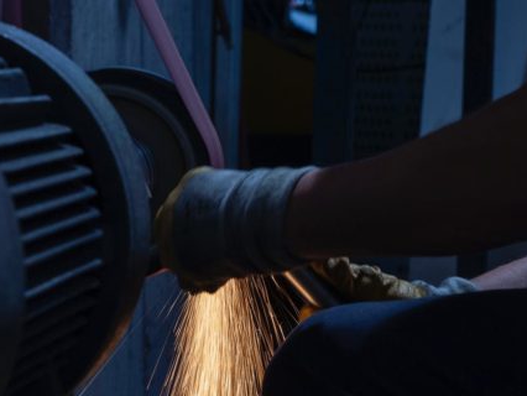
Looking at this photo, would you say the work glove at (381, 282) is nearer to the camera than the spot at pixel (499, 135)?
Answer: No
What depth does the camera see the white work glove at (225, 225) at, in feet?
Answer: 6.2
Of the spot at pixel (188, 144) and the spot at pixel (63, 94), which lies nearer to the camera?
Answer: spot at pixel (63, 94)
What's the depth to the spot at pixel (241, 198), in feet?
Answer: 6.2
